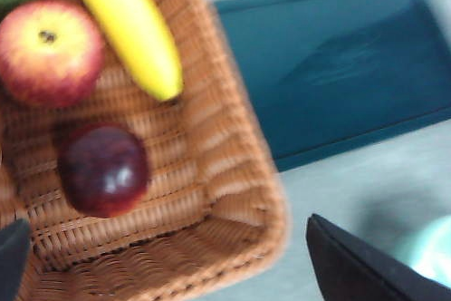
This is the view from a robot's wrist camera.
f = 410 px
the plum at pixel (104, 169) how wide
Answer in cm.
Around 5.9 centimetres, I'd say.
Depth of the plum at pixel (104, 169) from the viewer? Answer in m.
It's about 0.244 metres away.
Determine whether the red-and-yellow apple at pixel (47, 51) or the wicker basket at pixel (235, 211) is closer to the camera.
The red-and-yellow apple is the nearer one.
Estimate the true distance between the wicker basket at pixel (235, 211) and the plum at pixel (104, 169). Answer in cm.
Somewhere around 10.2 centimetres.
